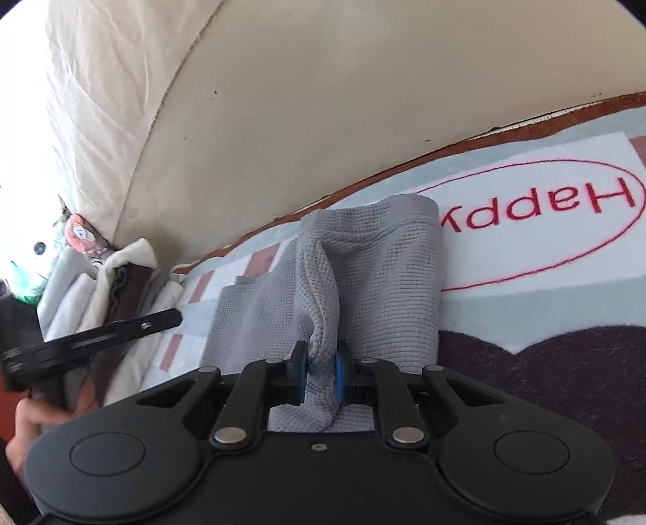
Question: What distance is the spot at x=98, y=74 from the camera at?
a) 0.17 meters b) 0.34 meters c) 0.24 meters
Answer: c

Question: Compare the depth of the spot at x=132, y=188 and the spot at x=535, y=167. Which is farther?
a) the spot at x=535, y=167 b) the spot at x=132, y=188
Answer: b

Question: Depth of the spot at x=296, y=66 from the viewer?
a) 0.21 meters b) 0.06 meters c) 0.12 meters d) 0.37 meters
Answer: a

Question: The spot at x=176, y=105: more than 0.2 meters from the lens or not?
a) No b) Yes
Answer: b

